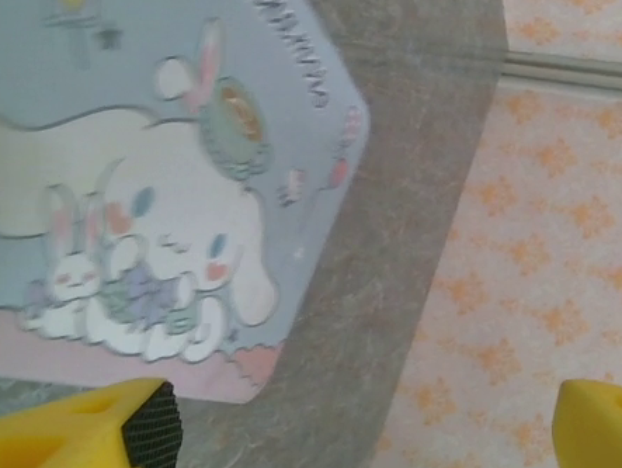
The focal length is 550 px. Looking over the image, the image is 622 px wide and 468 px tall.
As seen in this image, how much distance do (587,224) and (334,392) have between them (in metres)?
0.416

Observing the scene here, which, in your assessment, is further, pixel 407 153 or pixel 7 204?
pixel 407 153

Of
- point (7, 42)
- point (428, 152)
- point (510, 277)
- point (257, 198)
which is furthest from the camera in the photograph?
point (510, 277)

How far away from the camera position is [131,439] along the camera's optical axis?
78 millimetres

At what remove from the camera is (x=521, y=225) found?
717mm

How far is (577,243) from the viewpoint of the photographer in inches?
26.82

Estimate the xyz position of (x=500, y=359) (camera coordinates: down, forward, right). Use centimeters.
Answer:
(15.5, 67.9, 23.7)

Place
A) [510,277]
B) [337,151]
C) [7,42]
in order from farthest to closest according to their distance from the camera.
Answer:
1. [510,277]
2. [337,151]
3. [7,42]

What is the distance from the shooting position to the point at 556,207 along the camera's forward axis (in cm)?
70.6

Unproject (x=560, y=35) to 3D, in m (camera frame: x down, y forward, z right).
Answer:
(-0.265, 0.697, 0.335)

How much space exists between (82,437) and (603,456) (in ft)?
0.215

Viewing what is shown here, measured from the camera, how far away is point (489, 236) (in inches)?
28.73

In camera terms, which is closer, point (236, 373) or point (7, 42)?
point (7, 42)

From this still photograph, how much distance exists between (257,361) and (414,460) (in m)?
0.547

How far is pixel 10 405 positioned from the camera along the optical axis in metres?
0.215

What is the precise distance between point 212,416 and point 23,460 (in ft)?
0.888

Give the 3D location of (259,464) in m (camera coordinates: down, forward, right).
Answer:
(0.161, 0.399, -0.035)

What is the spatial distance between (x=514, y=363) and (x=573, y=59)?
0.420 meters

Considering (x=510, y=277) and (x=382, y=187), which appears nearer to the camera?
(x=382, y=187)

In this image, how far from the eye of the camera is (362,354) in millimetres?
525

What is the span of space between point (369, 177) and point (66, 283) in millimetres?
329

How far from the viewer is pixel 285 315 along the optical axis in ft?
0.717

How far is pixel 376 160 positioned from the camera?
1.450 ft
